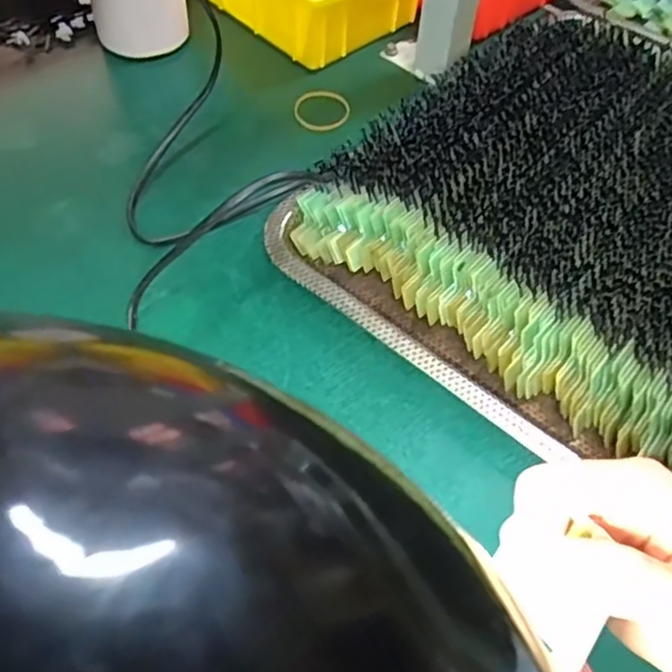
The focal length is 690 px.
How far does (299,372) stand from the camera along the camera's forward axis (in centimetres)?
37.3

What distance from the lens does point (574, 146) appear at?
430 mm

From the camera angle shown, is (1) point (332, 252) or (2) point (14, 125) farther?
(2) point (14, 125)

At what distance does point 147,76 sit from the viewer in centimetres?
55.1

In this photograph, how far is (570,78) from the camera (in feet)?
1.53

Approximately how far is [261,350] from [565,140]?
0.760ft

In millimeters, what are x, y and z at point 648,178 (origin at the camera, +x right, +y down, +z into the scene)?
(189, -95, 418)

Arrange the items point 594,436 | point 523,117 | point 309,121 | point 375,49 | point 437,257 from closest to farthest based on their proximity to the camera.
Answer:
point 594,436 < point 437,257 < point 523,117 < point 309,121 < point 375,49

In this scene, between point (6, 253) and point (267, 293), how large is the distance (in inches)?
6.30

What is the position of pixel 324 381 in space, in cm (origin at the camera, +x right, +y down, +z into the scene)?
(-0.6, 2.4, 37.0)

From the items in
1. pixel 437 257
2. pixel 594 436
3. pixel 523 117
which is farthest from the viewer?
pixel 523 117

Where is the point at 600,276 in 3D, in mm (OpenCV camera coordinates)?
(142, -32, 370)

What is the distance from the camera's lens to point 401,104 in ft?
1.54

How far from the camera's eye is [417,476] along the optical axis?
34.2cm

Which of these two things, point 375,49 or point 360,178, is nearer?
point 360,178

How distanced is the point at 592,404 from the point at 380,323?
0.381 feet

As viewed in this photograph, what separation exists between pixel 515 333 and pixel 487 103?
17.4 centimetres

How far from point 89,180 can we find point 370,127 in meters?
0.19

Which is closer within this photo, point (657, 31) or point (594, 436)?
point (594, 436)

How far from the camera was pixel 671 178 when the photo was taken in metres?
0.42

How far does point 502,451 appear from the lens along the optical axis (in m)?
0.35

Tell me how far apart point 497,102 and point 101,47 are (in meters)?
0.32

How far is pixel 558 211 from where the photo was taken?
0.39 meters
